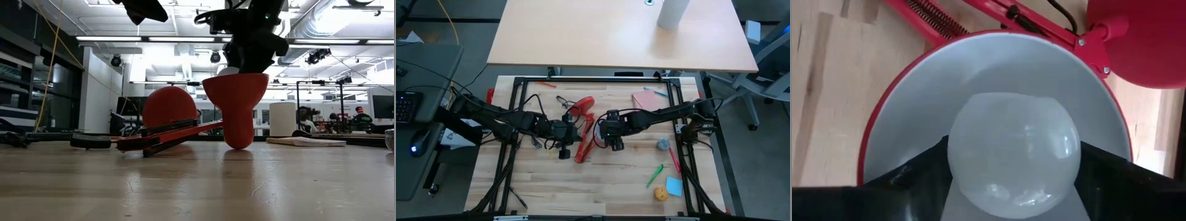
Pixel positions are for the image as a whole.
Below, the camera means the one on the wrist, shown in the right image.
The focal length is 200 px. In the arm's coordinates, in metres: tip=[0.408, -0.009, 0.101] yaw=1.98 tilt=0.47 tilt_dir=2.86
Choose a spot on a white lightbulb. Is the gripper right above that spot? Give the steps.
White lightbulb: pixel (1014, 153)
Spot straight below the gripper: (1011, 144)
Error right in the image ≈ -0.011 m
Error up in the image ≈ 0.002 m
Image right, in the arm's axes = (cos(yaw), sin(yaw)) = (cos(1.98), sin(1.98)) = (-0.398, 0.917)
Image up, in the arm's axes = (-sin(yaw), cos(yaw)) = (-0.917, -0.398)
Move = error right × image right + error up × image up = -0.011 × (-0.398, 0.917) + 0.002 × (-0.917, -0.398) = (0.003, -0.011) m
New position = tip + move = (0.408, -0.009) + (0.003, -0.011) = (0.411, -0.020) m
Distance to move = √(0.003² + (-0.011)²) = 0.011 m
Lined up (within 0.02 m)? 0.011 < 0.02, so yes
